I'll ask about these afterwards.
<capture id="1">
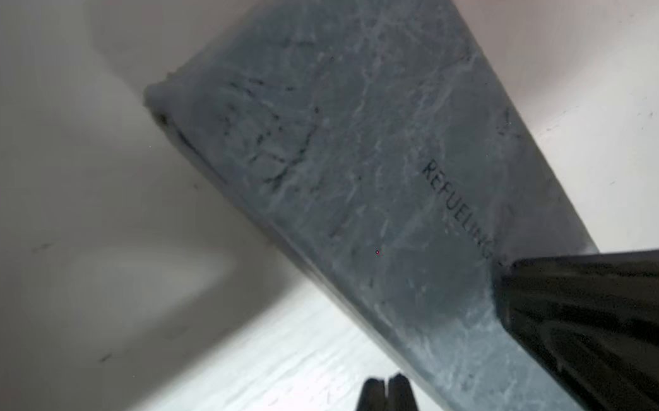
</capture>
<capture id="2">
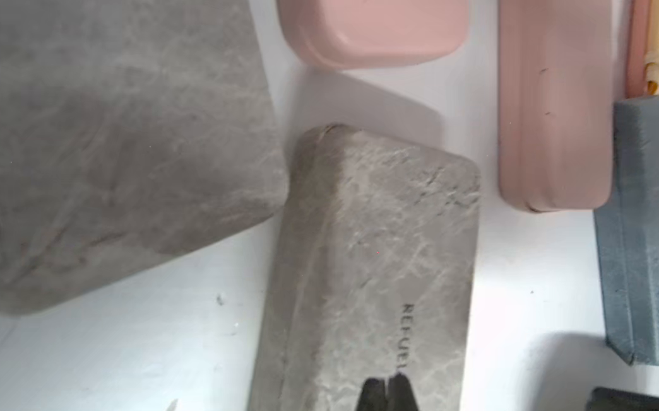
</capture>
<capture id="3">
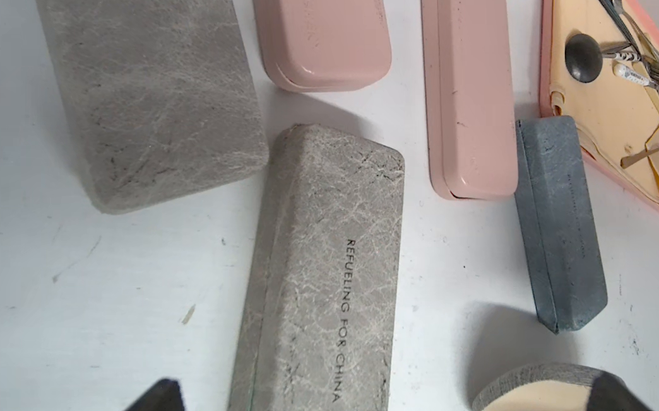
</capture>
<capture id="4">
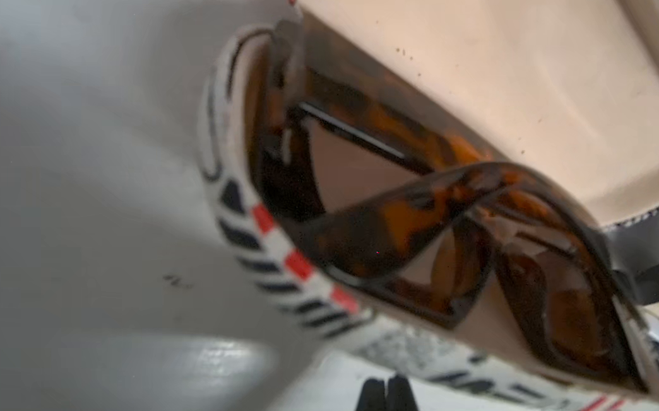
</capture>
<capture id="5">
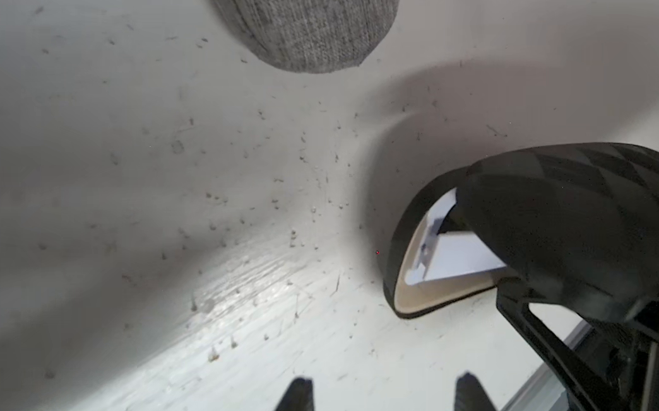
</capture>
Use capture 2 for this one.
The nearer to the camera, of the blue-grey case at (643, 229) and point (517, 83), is point (517, 83).
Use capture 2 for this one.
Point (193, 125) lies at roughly 101mm from the camera.
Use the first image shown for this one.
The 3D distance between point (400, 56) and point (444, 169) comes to 27mm.
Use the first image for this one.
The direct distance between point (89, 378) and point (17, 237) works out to 33mm.
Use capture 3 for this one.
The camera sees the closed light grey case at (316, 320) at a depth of 195mm.
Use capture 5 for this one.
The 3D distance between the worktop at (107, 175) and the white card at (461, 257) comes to 139mm.
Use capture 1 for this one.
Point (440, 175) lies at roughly 98mm from the camera.
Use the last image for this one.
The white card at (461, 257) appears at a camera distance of 189mm.
